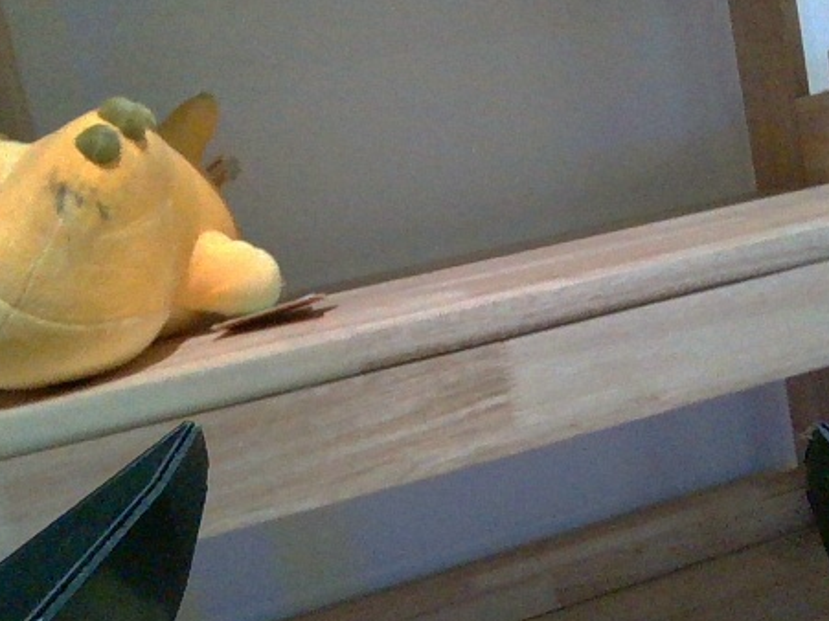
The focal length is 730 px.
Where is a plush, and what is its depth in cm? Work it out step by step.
Location: (92, 243)
Edges: (46, 137), (129, 359)
Apparent span = √((129 - 46)² + (359 - 137)²) = 237 px
Actual span ≈ 9.6 cm
Depth = focal length · actual span / apparent span = 730 · 9.6 / 237 = 29.6 cm
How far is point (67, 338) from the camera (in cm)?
28.7
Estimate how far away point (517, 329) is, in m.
0.308
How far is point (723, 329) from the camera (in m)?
0.329
